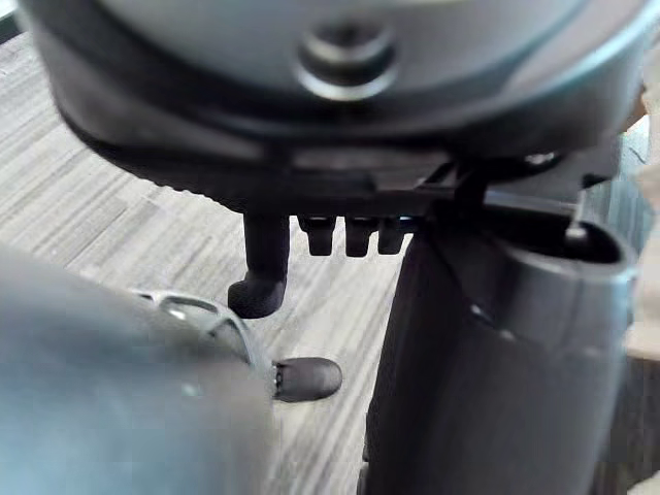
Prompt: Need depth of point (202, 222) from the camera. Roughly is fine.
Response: Roughly 25 in

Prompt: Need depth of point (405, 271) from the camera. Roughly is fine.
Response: Roughly 3 in

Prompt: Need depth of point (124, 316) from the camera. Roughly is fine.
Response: Roughly 3 in

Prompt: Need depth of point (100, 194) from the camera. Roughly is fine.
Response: Roughly 25 in

